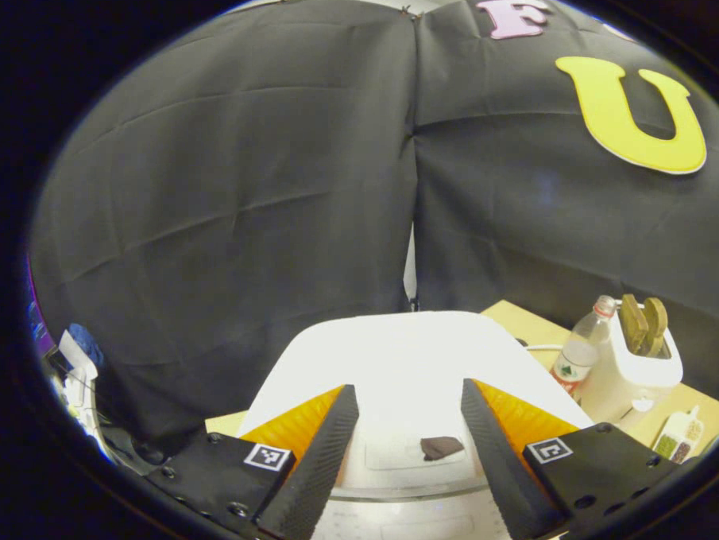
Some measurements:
the depth at the spot at pixel (400, 242)? Answer: approximately 75.4 centimetres
the spot at pixel (483, 102) or the spot at pixel (431, 91) nearer to camera Answer: the spot at pixel (483, 102)
What's the depth to the spot at pixel (394, 130)? Answer: approximately 60.2 centimetres
Identify whichever of the spot at pixel (218, 153) and the spot at pixel (596, 349) lies farther from the camera. Answer: the spot at pixel (218, 153)
How far from the camera would you say the spot at pixel (299, 203) is? Answer: approximately 58.4 centimetres
Between the spot at pixel (218, 153) and the spot at pixel (400, 242), what's the distance? Answer: approximately 58.2 centimetres
